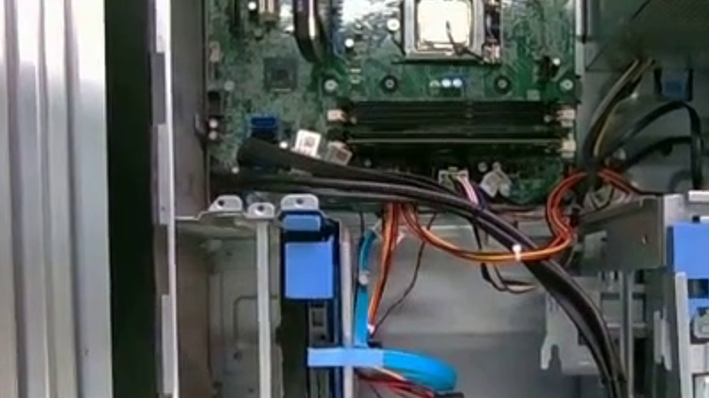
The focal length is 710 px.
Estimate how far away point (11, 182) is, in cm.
47.2
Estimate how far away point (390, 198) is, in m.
0.399
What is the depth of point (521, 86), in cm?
46.7
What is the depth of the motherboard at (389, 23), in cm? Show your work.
Actual size ≈ 24.4 cm
Edges: (207, 23), (576, 23)
Size in pixels = 576 - 207 = 369 px
Depth = focal length * actual size / size in pixels = 710 * 24.4 / 369 = 46.9 cm
